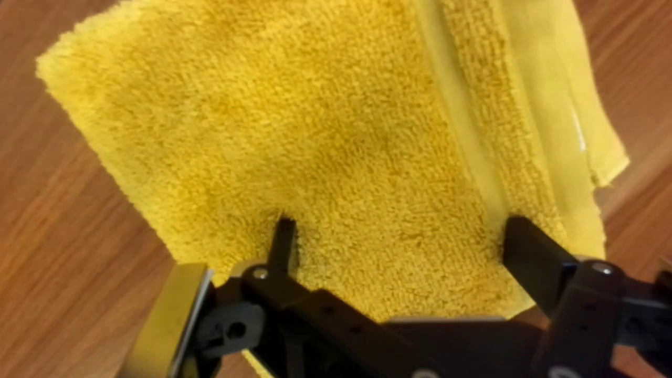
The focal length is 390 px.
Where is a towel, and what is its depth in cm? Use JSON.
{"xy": [315, 131], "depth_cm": 15.0}
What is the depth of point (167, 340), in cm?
8.6
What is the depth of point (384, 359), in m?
0.072
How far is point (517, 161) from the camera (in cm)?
15.1
